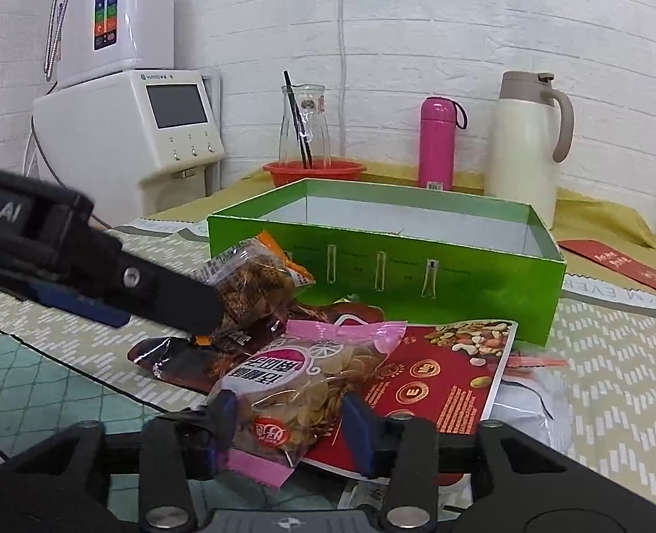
How much depth separates point (209, 501) from point (33, 412)?
[A] 0.072 meters
[B] 0.138 meters
[C] 0.038 meters
[D] 0.020 meters

C

distance camera point (56, 426)
[A] 0.042 meters
[B] 0.182 meters
[C] 0.087 meters

B

Of point (106, 281) and point (301, 282), which is a longer way from the camera?
[A] point (106, 281)
[B] point (301, 282)

B

Find the distance between point (301, 282) and point (56, 426).
[A] 0.116 meters
[B] 0.171 meters

B

How far back from the lens is point (97, 246)?
[A] 0.054 meters
[B] 0.091 meters

B

depth of point (103, 290)
[A] 0.051 meters
[B] 0.101 meters

B

